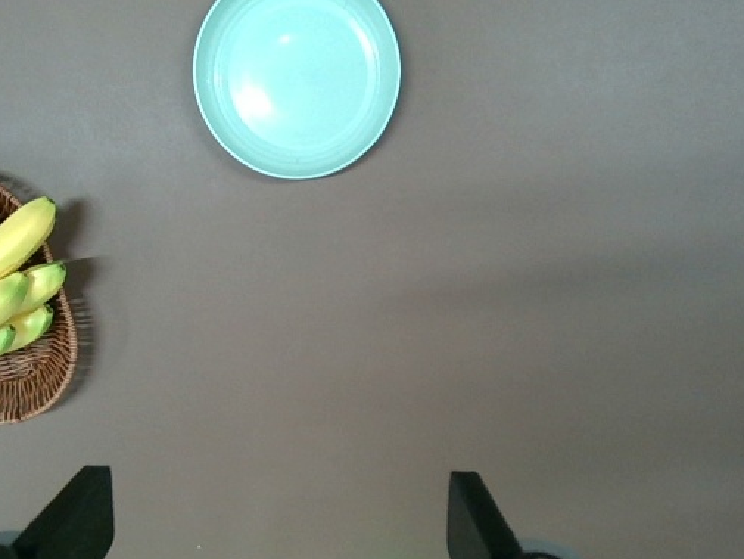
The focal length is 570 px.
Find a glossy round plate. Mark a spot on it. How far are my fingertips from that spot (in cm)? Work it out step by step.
Where the fingertips would meet: pixel (281, 504), depth: about 16.4 cm
Glossy round plate: pixel (298, 53), depth: about 56.0 cm
Forward = object depth - fingertip depth = 56.0 - 16.4 = 39.6 cm
Right of the fingertips: about -0.8 cm
Down from the fingertips: about -29.2 cm
Distance = sqrt(forward^2 + right^2 + down^2) = sqrt(39.6^2 + (-0.8)^2 + (-29.2)^2) = 49.2 cm
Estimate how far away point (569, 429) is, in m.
0.650
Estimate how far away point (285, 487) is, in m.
0.671
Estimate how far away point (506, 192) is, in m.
0.591
